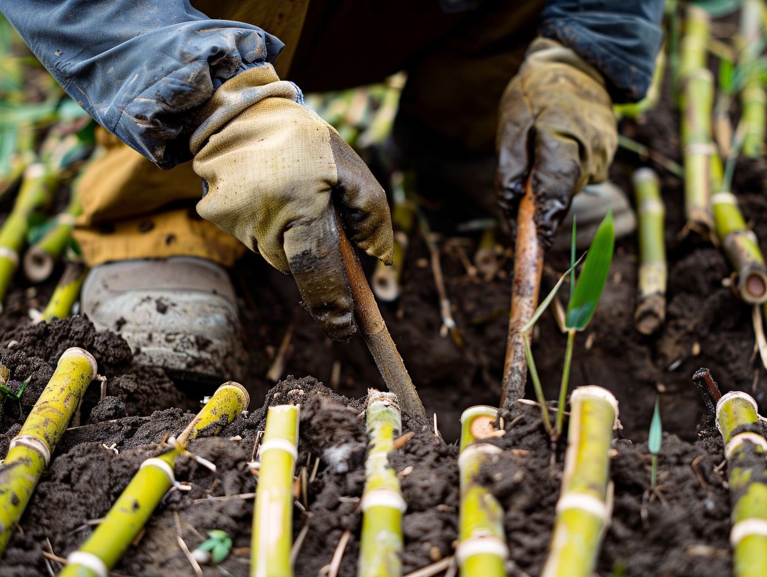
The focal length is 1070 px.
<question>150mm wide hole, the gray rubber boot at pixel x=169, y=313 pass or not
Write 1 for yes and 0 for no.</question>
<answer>1</answer>
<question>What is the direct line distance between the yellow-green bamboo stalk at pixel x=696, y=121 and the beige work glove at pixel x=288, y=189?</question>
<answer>Close to 605mm.</answer>
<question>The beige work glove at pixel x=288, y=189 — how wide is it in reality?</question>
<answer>The beige work glove at pixel x=288, y=189: about 106mm.</answer>
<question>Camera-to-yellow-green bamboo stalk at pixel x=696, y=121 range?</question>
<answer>Estimated at 1155mm.</answer>
